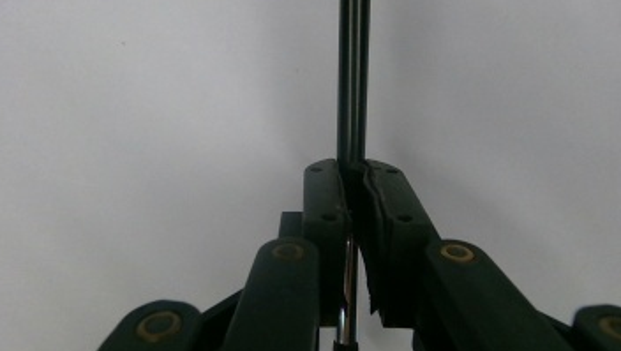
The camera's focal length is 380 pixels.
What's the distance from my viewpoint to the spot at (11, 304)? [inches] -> 5.9 inches
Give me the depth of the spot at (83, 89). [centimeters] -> 14.0 centimeters
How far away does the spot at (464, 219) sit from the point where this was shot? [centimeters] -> 13.3 centimeters
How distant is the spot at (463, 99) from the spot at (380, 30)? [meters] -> 0.037 meters
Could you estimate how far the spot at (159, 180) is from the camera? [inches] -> 5.6 inches
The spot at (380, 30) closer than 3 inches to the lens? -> No
